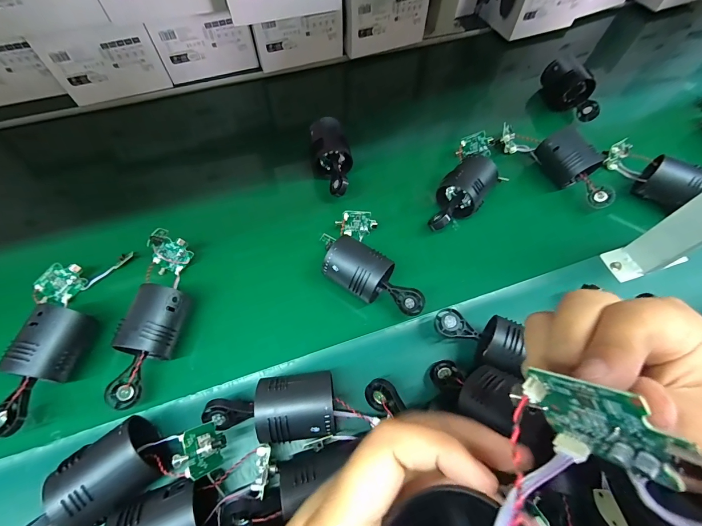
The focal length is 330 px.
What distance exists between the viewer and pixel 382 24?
0.555 m

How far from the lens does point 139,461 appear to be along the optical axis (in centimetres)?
25.3

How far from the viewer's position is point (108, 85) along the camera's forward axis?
0.509 metres

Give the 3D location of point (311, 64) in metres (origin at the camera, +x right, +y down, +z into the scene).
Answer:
(-0.071, -0.361, 0.595)

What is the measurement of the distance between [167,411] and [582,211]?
0.601 meters

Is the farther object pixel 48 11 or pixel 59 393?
pixel 48 11

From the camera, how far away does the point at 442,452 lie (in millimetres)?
115

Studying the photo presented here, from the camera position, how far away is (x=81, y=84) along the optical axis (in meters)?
0.495

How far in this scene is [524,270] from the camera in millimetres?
631

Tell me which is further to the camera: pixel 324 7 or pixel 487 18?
pixel 487 18

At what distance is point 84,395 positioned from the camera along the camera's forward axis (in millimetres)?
366

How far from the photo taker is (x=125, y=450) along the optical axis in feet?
0.823

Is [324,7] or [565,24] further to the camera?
[565,24]

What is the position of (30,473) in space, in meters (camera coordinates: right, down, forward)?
(-0.284, 0.186, 0.290)

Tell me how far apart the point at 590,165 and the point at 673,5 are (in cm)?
56.3

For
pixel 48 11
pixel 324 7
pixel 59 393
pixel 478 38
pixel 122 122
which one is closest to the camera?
pixel 59 393

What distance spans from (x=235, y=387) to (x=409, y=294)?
8.00 inches

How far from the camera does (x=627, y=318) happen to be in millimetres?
116

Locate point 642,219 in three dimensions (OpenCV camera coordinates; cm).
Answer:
(42.0, -6.2, 47.1)

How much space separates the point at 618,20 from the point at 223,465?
3.490 feet

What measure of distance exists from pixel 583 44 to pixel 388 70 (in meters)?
0.465

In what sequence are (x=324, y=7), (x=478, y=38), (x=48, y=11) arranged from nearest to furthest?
(x=48, y=11), (x=324, y=7), (x=478, y=38)

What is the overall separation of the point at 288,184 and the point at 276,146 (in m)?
0.084
